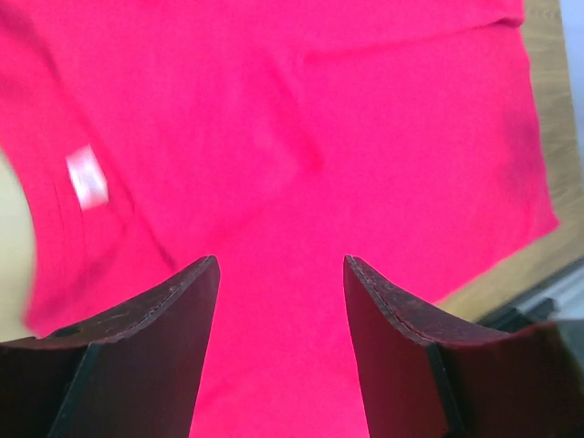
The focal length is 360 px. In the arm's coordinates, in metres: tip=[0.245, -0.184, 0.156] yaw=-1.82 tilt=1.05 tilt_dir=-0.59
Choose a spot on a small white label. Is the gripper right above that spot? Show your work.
Small white label: at (88, 178)
Going straight down, the gripper lands at: (194, 257)
Gap right in the picture ≈ -0.072 m
Gap up in the picture ≈ 0.053 m
Picture right, in the arm's axes = (cos(yaw), sin(yaw)) = (cos(-1.82), sin(-1.82)) = (-0.247, -0.969)
Picture up, in the arm's axes = (-sin(yaw), cos(yaw)) = (0.969, -0.247)
Move = gap right × picture right + gap up × picture up = -0.072 × (-0.247, -0.969) + 0.053 × (0.969, -0.247) = (0.069, 0.057) m
Goal = tip + move = (0.245, -0.184) + (0.069, 0.057) = (0.314, -0.127) m
Distance to move = √(0.069² + 0.057²) = 0.089 m
Lined up (within 0.02 m)? 0.089 ≥ 0.02, so no
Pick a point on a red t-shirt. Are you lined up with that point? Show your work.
Red t-shirt: at (283, 137)
Going straight down, the gripper lands at: (194, 257)
Gap right in the picture ≈ 0.075 m
Gap up in the picture ≈ 0.103 m
Picture right, in the arm's axes = (cos(yaw), sin(yaw)) = (cos(-1.82), sin(-1.82)) = (-0.247, -0.969)
Picture up, in the arm's axes = (-sin(yaw), cos(yaw)) = (0.969, -0.247)
Move = gap right × picture right + gap up × picture up = 0.075 × (-0.247, -0.969) + 0.103 × (0.969, -0.247) = (0.081, -0.098) m
Goal = tip + move = (0.245, -0.184) + (0.081, -0.098) = (0.326, -0.282) m
Distance to move = √(0.081² + (-0.098)²) = 0.127 m
Lined up (within 0.02 m)? 0.127 ≥ 0.02, so no
